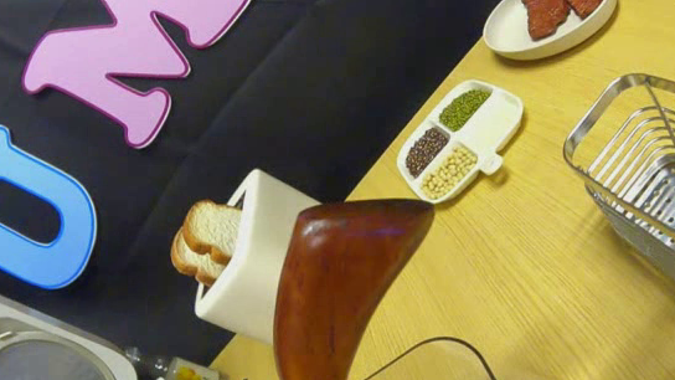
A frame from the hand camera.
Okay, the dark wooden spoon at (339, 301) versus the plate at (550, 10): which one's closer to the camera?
Pretty sure it's the dark wooden spoon.

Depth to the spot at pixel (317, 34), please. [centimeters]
About 61 centimeters.

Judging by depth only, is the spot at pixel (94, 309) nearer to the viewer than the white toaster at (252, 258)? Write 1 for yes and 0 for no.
0

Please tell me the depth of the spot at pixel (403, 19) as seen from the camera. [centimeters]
62 centimeters or so.

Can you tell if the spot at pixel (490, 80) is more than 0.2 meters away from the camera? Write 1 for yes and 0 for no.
1

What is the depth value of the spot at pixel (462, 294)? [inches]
Its depth is about 13 inches.

